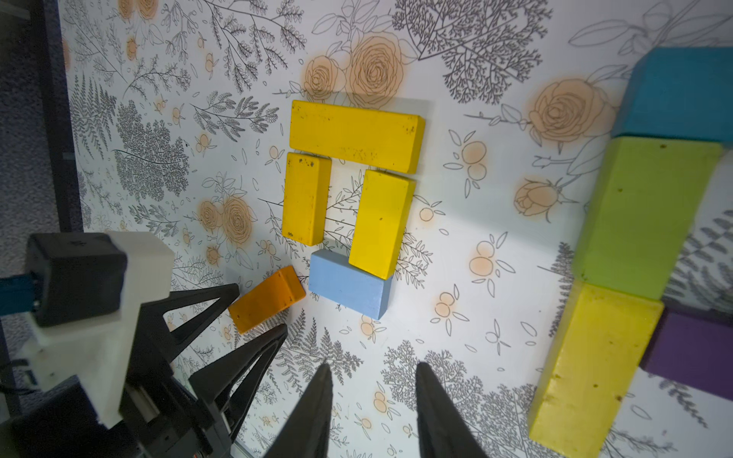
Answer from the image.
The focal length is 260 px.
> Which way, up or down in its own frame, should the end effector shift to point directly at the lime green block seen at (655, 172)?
up
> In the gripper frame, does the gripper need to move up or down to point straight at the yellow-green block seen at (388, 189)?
up
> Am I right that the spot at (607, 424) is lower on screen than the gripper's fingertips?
yes
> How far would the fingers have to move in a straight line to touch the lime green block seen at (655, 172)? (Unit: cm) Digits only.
13.4
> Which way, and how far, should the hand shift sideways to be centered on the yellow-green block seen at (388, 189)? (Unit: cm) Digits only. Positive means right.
+1.0
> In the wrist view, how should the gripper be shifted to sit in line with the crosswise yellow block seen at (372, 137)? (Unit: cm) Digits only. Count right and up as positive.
+0.0, +6.6
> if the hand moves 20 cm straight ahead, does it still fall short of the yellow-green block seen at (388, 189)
no
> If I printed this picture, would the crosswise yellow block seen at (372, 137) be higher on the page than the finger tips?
yes
